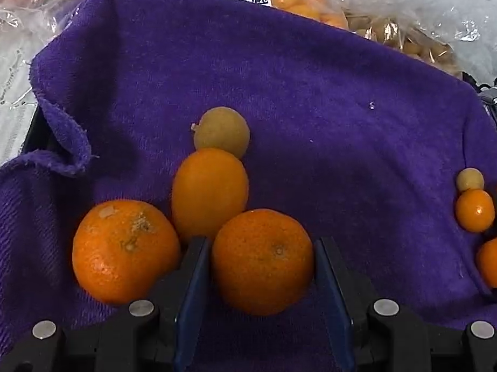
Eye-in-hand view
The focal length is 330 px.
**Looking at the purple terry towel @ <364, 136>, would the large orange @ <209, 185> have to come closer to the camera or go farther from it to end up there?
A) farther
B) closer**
A) farther

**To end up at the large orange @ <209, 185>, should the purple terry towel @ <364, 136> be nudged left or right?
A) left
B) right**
A) left

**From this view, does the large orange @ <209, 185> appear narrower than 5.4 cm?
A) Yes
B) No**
A) Yes

